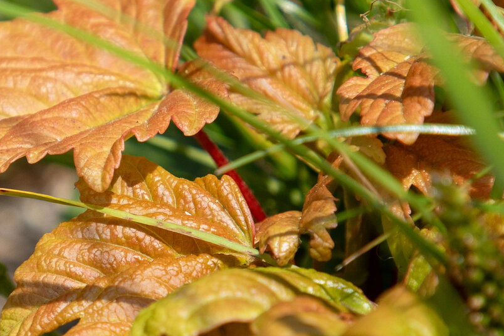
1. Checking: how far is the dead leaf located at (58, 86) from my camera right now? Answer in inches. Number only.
11.4
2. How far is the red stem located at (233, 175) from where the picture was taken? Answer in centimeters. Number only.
28.7
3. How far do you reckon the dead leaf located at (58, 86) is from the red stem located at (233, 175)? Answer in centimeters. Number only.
4.4
